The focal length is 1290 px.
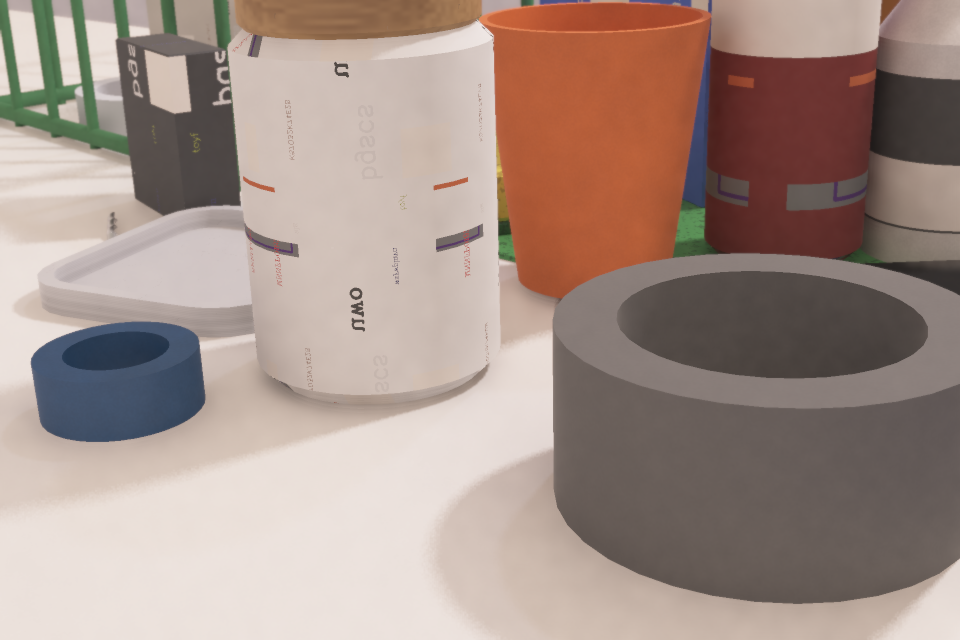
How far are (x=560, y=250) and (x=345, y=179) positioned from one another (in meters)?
0.122

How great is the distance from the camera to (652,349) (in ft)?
1.167

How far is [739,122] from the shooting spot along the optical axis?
0.482 metres

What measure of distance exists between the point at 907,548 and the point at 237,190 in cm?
38.1

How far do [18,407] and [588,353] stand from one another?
19.8 cm

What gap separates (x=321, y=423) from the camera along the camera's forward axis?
38.6cm

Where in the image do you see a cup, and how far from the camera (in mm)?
(594, 133), 443 mm

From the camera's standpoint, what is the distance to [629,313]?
34.2 centimetres

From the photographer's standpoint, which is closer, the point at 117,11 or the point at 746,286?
the point at 746,286

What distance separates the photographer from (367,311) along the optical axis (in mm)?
380

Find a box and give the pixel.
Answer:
[178,122]

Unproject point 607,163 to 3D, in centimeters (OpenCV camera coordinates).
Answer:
(4.4, -5.4, 44.8)

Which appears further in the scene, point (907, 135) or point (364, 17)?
point (907, 135)

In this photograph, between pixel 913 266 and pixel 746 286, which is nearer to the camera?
pixel 746 286

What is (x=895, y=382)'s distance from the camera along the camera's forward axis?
283 mm

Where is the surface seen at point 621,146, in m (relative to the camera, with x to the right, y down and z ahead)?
(0.049, -0.060, 0.446)

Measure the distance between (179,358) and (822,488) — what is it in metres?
0.198

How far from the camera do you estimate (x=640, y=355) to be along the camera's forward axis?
30.2 cm

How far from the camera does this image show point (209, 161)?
0.578 meters
